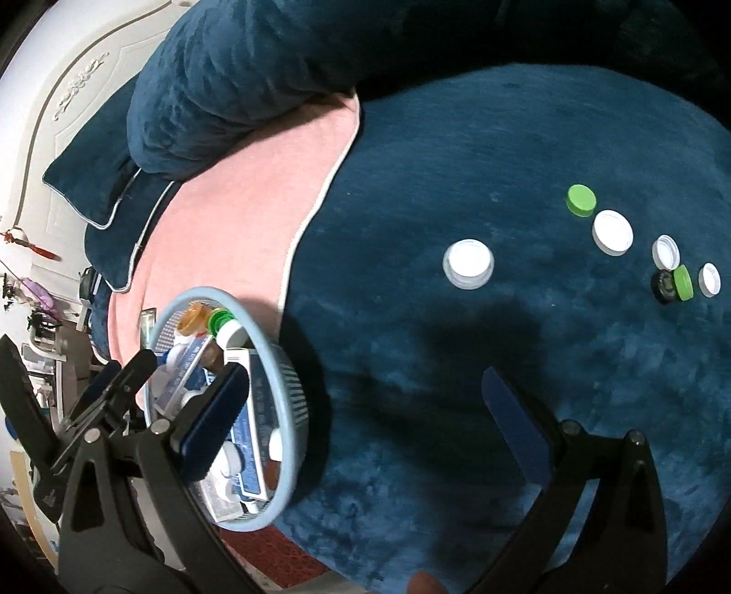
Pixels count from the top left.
1. Can the camera see the bedspread right now?
Yes
2. Depth to the lone white cap at (468, 264), please. I need it in centimeters.
About 20.3 centimetres
3. Give the pixel coordinates of a green cap.
(581, 200)
4. Along the viewing direction, how far away is point (171, 319) in centimeters?
About 28.0 centimetres
5. Please tell me the depth of point (528, 462) as seen from the camera. I need it in centimeters.
About 6.4 centimetres
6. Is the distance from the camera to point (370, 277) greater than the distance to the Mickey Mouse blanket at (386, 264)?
This photo doesn't show any Mickey Mouse blanket.
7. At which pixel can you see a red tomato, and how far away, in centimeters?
I don't see a red tomato.
